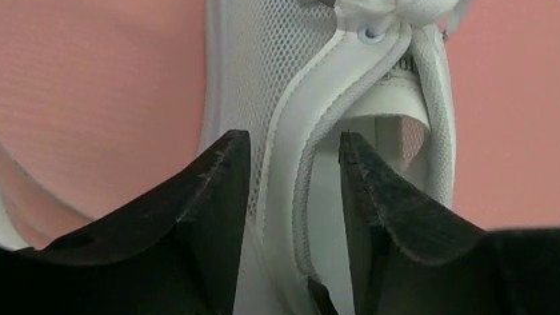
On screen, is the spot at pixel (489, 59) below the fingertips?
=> No
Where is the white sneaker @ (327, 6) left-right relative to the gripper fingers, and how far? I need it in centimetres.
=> 1.0 cm to the right
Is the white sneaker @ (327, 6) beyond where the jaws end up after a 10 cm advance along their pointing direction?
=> No
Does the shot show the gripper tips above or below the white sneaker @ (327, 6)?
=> Below
